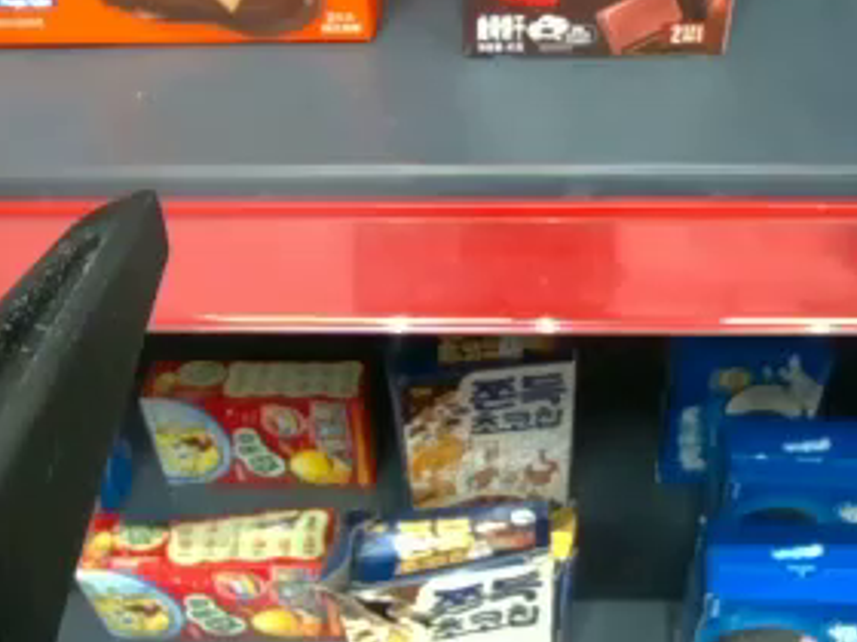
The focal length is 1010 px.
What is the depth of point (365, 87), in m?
0.333
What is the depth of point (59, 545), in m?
0.102
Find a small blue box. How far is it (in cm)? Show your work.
Position in the image: (812, 469)
Edges: (805, 521), (817, 424)
Size in pixels = √((817 - 805)² + (521 - 424)²) = 98 px
True size ≈ 5.6 cm
Distance from the camera = focal length · true size / size in pixels = 1010 · 5.6 / 98 = 57.7 cm
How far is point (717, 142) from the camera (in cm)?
30.7
